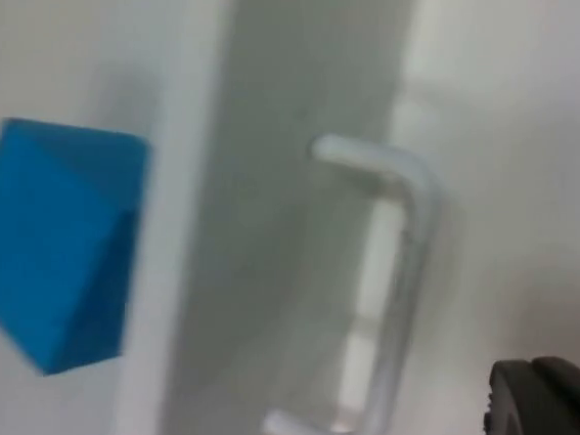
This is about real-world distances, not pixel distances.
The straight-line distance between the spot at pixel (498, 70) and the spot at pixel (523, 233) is 0.039 metres.
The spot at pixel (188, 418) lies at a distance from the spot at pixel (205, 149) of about 0.050 metres.
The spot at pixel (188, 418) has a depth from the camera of 0.116 metres.
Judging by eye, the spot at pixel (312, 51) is 0.129 metres from the camera.
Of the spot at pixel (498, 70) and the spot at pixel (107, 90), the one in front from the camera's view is the spot at pixel (498, 70).
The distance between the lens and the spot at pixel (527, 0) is 0.147 metres.
